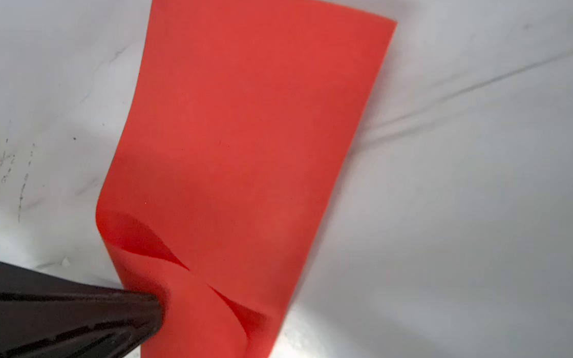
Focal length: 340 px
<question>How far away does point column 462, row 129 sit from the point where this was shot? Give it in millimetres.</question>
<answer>111 millimetres</answer>
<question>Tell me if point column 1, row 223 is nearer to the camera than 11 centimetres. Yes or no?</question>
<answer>no</answer>
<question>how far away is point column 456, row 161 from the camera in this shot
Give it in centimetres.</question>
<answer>11.2 centimetres</answer>
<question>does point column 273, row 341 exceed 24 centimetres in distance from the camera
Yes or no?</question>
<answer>no</answer>
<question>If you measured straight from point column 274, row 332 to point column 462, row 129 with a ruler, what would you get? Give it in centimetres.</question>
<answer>8.6 centimetres</answer>
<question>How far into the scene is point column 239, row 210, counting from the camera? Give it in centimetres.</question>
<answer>13.2 centimetres</answer>
